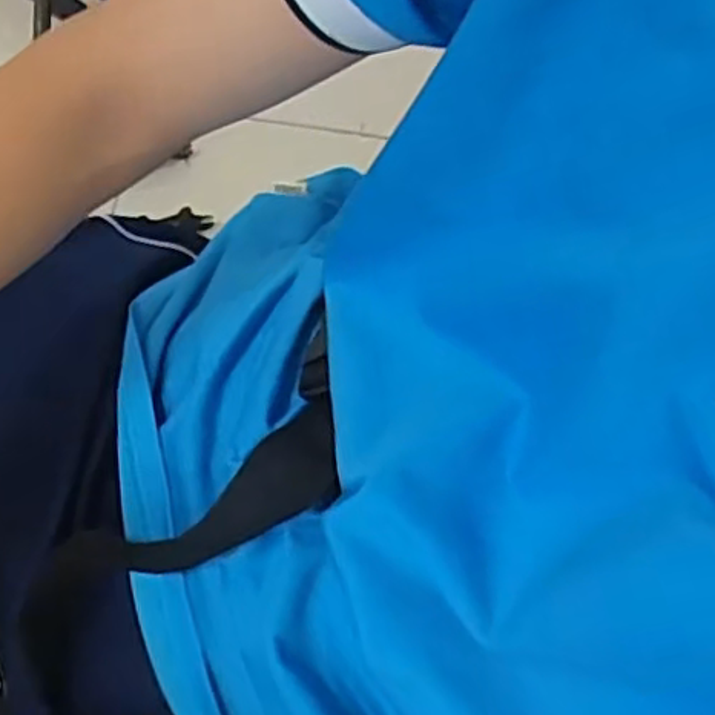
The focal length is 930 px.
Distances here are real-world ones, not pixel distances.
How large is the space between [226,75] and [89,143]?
0.063 meters

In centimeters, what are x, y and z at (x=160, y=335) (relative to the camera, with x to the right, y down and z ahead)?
(-10.4, -1.2, 48.6)

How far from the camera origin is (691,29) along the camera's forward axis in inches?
8.96

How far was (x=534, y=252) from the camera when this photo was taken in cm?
28.8

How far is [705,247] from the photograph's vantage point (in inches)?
9.81

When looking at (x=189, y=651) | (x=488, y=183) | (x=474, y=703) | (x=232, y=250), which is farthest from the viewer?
(x=232, y=250)

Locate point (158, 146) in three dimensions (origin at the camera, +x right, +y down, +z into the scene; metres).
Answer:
(-0.078, -0.082, 0.350)

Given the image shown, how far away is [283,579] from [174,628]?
0.071 m

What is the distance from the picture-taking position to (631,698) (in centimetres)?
30.1

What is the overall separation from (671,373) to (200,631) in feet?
0.785

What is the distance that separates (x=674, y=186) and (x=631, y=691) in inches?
5.86

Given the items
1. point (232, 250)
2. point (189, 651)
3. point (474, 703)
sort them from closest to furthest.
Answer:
1. point (474, 703)
2. point (189, 651)
3. point (232, 250)

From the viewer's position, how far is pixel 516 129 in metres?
0.274

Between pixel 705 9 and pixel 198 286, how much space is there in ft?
1.078

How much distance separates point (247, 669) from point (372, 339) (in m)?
0.143

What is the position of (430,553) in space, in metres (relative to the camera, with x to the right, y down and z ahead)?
(0.022, 0.062, 0.322)

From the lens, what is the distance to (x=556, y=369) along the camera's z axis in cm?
29.6

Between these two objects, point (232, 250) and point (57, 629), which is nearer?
point (57, 629)

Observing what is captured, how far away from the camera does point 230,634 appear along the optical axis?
0.401 metres

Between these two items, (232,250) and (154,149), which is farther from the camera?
(232,250)

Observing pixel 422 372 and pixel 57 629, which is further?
pixel 57 629

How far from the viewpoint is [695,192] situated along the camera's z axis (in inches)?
9.66

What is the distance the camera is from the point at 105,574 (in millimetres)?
446
